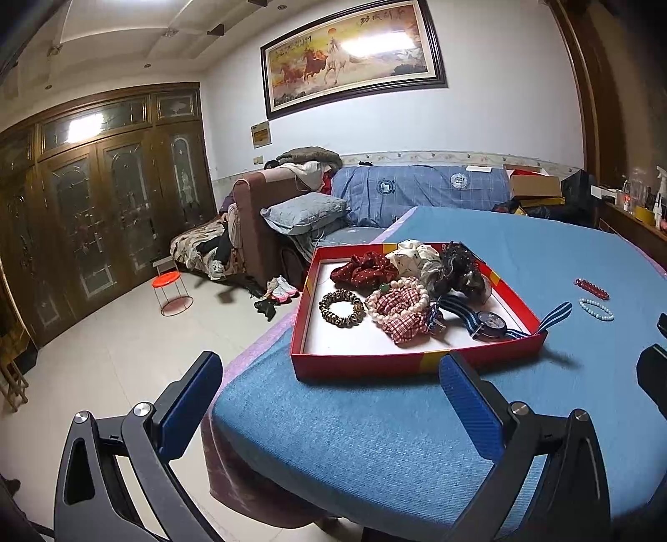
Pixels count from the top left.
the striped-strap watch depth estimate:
0.230 m.
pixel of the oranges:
Not in the image.
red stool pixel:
(169, 292)
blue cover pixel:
(417, 188)
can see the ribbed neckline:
No.
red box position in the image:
(367, 362)
